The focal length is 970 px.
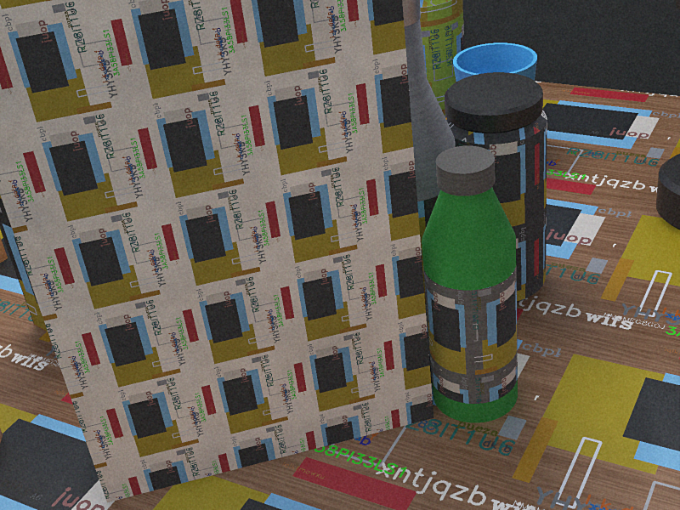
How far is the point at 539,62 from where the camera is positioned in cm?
109.8

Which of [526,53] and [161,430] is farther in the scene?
[526,53]

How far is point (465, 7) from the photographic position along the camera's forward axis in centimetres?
110.4

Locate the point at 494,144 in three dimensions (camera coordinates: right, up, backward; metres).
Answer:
(0.093, 0.067, -0.585)

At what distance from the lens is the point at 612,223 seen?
2.386 ft

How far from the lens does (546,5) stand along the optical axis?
3.471 ft

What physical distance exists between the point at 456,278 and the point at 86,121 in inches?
8.07

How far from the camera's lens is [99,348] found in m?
0.491

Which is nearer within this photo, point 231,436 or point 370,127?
point 370,127

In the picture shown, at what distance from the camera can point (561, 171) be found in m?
0.799

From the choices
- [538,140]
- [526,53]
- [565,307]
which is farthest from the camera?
[526,53]

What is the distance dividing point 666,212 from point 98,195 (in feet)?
1.433

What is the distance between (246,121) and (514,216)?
0.751 feet

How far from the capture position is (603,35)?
104.6 cm

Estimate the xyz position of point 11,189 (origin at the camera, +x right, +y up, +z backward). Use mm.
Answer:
(-147, 29, -436)

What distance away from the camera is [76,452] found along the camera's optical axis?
0.584 meters

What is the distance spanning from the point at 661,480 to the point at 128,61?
34.5 cm
